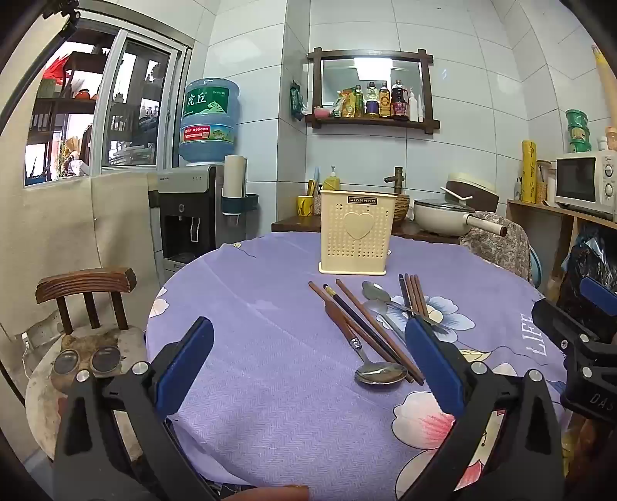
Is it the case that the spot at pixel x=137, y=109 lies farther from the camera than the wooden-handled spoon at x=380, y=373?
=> yes
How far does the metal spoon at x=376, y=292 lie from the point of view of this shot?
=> 13.8 inches
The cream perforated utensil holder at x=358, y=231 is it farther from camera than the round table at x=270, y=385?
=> yes
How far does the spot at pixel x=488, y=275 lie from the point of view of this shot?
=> 15.7 inches
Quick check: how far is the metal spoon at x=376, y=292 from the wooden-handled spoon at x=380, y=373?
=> 7.1 inches
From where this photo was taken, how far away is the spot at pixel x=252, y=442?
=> 4.8 inches
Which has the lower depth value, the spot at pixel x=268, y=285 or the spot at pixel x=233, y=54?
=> the spot at pixel x=268, y=285
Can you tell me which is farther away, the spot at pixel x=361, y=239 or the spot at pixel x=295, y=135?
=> the spot at pixel x=295, y=135
